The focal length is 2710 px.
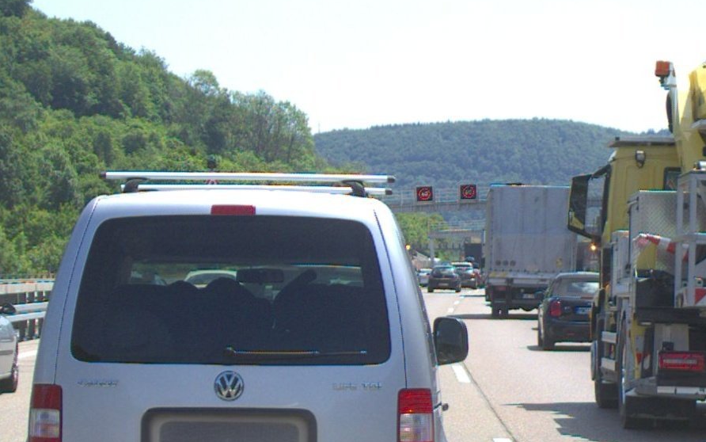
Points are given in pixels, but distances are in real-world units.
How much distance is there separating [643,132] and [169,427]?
19394 mm

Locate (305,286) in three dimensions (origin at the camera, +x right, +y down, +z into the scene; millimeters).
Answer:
(-179, 245, 10205)

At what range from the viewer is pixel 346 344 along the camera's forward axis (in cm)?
1033

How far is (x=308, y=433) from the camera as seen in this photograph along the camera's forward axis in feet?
33.2

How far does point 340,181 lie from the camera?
439 inches

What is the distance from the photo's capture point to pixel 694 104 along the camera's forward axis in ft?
94.6

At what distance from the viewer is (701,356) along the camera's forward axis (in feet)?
73.9

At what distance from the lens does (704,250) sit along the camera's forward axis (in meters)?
23.3

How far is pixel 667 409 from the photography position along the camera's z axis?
24615 millimetres

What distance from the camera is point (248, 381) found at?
1015cm

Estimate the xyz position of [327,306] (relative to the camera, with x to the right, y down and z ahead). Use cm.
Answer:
(-10, 32, 1030)

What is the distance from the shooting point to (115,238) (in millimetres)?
10246

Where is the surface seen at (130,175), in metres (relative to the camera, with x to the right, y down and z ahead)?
(-0.91, -0.18, 11.17)
